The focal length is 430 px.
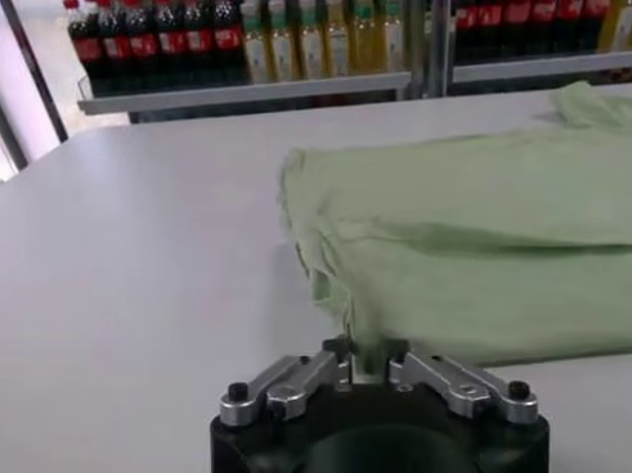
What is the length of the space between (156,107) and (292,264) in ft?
3.31

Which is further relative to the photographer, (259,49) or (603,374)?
(259,49)

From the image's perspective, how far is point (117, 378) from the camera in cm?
25.2

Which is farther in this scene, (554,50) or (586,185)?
(554,50)

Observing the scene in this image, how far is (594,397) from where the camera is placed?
208mm

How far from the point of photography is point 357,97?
1.36m

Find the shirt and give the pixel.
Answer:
(530,230)

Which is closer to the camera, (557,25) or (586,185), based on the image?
(586,185)

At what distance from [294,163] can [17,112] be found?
1.91 meters

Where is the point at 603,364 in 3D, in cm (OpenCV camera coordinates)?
(15.9, 7.1, 22.3)

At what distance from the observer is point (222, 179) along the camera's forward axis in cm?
47.8

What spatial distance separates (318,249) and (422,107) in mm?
412

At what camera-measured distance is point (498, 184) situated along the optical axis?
15.49 inches

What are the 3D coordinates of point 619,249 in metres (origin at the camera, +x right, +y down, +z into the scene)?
(0.219, 0.010, 0.292)

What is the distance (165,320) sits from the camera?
290 mm

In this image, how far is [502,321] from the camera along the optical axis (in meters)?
0.26

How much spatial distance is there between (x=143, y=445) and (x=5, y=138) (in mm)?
2138

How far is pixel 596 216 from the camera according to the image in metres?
0.33
